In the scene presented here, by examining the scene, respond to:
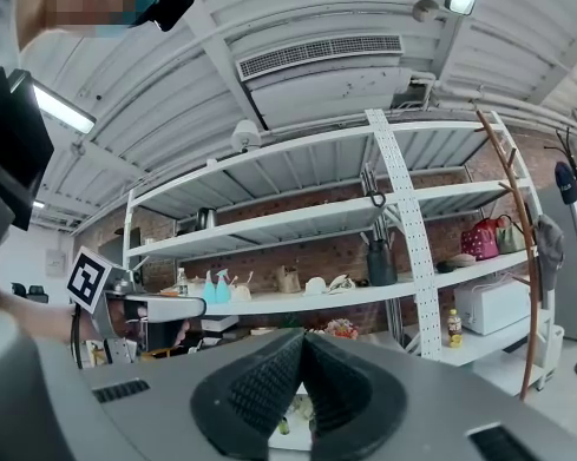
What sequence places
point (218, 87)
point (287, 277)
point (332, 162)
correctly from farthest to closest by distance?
point (218, 87)
point (332, 162)
point (287, 277)

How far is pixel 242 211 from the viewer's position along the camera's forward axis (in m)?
1.70

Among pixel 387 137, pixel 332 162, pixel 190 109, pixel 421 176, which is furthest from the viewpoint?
pixel 190 109

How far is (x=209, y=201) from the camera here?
1.55m

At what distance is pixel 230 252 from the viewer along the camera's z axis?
1.62 meters

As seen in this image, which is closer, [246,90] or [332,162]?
[332,162]

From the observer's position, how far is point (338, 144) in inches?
38.76

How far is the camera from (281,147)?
0.96 meters

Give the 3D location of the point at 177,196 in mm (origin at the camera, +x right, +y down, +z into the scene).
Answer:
(-904, -287, 1358)

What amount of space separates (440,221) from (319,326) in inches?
53.33

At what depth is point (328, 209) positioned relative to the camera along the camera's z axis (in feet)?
2.67

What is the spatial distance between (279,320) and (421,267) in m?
1.16

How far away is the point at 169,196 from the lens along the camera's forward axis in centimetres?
133.3

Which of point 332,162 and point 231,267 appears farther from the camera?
point 231,267

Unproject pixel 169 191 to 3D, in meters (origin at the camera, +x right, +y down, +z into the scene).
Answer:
(-0.914, -0.307, 1.256)

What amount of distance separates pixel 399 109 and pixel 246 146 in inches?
59.38

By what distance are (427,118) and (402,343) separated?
220.4cm

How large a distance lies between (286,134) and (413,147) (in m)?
1.18

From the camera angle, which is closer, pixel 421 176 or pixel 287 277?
pixel 287 277

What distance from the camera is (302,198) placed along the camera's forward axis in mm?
1563

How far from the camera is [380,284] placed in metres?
0.72

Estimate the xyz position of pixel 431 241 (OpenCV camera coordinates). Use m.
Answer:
(1.167, 0.070, 1.207)

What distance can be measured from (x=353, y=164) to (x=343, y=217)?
0.54m
